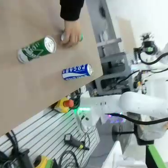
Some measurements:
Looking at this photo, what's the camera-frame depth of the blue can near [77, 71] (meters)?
0.672 m
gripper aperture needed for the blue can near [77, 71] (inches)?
2.0 in
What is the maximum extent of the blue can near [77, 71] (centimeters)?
13.8 cm
